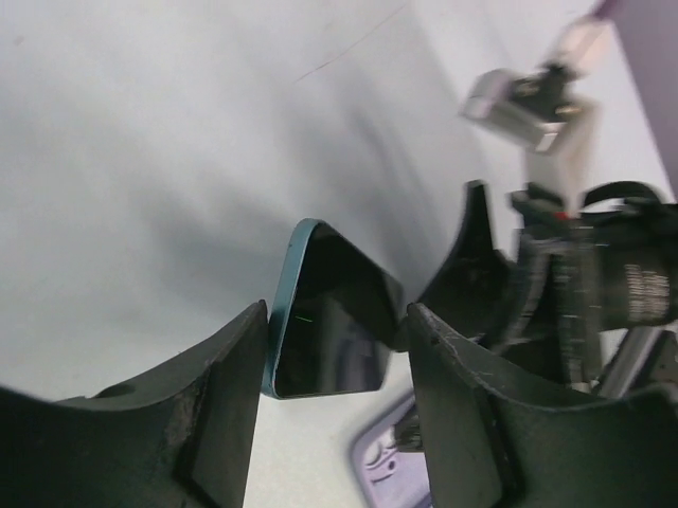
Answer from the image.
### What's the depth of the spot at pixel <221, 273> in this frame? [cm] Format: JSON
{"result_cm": 22.1}

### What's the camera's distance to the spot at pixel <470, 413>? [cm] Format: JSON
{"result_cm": 7.5}

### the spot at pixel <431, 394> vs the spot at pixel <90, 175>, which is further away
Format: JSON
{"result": "spot at pixel <90, 175>"}

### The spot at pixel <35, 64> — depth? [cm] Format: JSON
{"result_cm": 18.2}

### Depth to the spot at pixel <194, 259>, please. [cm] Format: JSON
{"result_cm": 21.5}

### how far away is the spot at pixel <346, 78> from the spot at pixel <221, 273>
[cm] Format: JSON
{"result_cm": 14.7}

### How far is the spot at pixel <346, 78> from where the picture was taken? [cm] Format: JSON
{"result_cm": 26.6}

